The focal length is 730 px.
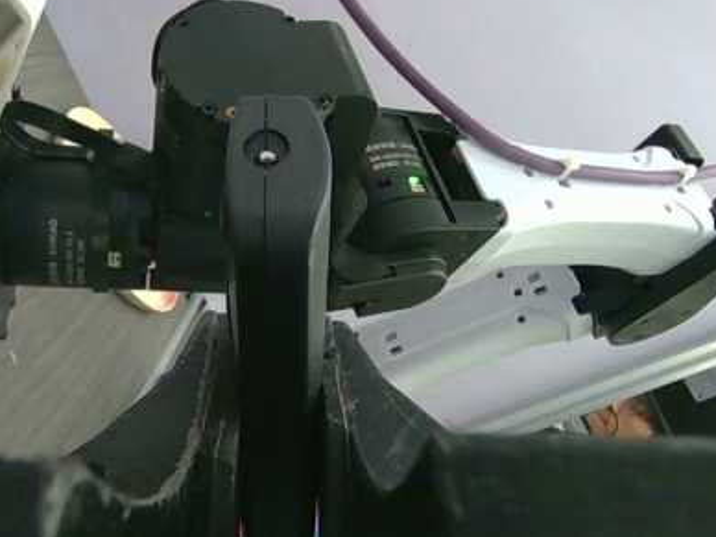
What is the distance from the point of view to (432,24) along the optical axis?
0.770 m

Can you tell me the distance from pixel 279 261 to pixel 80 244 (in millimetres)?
192

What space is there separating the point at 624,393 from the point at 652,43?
398 millimetres

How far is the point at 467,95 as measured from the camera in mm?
795

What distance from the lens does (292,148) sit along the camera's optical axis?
3.62 inches

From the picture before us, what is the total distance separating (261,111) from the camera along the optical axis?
9.5cm

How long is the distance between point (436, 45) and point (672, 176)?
1.375 feet

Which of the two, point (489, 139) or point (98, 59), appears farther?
point (98, 59)

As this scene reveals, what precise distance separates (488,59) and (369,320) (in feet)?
1.296

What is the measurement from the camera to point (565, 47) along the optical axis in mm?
785

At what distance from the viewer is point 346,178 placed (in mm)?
262

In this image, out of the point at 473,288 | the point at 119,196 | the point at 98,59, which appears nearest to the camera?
the point at 119,196

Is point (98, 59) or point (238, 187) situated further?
point (98, 59)

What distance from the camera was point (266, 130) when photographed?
9.4cm

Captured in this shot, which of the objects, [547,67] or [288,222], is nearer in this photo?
[288,222]

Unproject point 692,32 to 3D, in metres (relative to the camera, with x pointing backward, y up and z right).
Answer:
(-0.788, 0.252, 0.355)

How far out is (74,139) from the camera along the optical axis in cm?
26.2

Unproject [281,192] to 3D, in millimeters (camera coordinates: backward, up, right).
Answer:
(-88, 9, -9)

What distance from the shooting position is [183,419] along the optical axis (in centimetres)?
8.7

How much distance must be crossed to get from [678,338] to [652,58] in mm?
331

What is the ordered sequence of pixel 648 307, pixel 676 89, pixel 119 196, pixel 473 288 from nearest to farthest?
pixel 119 196, pixel 648 307, pixel 473 288, pixel 676 89

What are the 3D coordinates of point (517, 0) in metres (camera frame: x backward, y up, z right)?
(-0.767, 0.282, 0.167)

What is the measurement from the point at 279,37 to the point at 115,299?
0.435 metres
